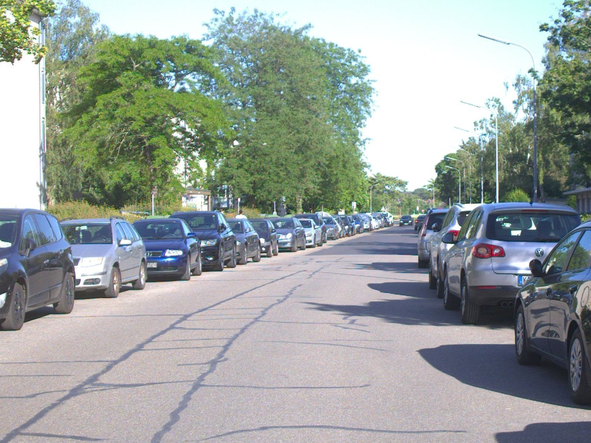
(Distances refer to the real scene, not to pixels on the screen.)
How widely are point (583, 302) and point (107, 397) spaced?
13.4ft

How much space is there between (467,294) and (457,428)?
31.1 ft

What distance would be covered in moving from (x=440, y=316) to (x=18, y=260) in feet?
20.5

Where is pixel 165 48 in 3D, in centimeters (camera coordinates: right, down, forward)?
(-635, -841, 6461)

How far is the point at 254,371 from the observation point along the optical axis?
12.6 meters

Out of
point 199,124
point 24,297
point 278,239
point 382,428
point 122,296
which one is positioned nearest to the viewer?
point 382,428

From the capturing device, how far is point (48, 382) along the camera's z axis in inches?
484

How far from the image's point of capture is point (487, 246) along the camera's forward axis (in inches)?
681

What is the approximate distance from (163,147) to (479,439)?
6114cm

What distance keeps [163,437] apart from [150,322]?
32.0 ft

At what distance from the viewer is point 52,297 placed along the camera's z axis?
18121 mm

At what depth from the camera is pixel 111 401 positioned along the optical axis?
10.8m

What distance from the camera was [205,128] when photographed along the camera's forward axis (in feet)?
206

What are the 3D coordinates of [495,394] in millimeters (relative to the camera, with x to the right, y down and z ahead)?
(1712, 1475, 11278)

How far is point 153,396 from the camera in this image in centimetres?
1109

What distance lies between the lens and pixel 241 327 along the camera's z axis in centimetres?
1758

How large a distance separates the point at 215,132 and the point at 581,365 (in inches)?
2292

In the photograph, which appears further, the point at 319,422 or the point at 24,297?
the point at 24,297

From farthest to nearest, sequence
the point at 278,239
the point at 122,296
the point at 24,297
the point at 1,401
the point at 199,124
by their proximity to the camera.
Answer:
1. the point at 199,124
2. the point at 278,239
3. the point at 122,296
4. the point at 24,297
5. the point at 1,401

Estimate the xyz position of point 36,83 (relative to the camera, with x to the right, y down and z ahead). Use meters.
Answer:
(-13.13, -6.93, 66.74)

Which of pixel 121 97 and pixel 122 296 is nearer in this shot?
pixel 122 296

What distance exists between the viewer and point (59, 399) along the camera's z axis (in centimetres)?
1115

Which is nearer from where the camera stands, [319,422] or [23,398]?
[319,422]
